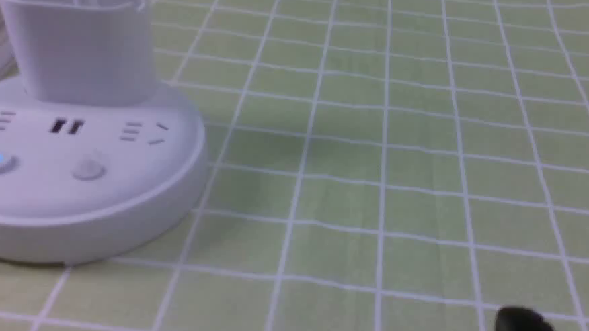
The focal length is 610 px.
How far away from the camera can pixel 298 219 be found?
1.065 ft

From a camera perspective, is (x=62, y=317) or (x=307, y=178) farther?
(x=307, y=178)

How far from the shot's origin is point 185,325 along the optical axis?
0.269m

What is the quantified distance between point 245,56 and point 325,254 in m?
0.201

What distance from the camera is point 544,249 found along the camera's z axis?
0.314m

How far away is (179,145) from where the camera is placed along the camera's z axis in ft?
1.051

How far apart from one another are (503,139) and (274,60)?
6.88 inches

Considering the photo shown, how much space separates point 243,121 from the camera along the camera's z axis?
39.2cm

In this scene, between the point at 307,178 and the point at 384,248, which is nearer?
the point at 384,248

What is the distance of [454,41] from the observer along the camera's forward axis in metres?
0.493

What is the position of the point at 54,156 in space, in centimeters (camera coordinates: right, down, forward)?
(-11.4, -0.4, 30.5)

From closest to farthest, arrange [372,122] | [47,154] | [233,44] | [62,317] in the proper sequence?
[62,317], [47,154], [372,122], [233,44]

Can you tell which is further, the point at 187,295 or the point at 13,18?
the point at 13,18

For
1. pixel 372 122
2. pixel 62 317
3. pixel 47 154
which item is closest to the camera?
pixel 62 317

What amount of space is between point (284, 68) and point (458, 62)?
13.5 centimetres

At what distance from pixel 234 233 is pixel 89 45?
0.118 metres

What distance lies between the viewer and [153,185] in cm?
29.8

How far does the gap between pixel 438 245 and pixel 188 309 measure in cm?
13.0

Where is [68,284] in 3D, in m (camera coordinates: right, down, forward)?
(-0.101, 0.054, 0.285)

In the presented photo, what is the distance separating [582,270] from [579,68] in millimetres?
224

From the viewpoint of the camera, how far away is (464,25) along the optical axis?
1.693 feet

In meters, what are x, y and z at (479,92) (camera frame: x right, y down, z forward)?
(0.134, -0.053, 0.435)

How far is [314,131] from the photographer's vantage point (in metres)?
0.388
